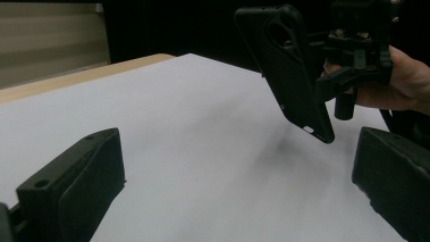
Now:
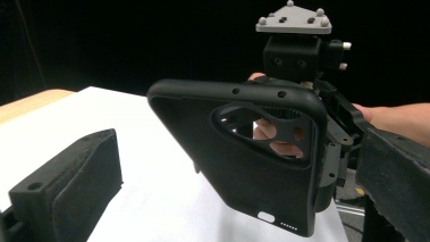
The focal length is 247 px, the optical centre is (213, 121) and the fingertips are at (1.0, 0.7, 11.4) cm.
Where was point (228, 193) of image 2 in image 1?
[288, 108]
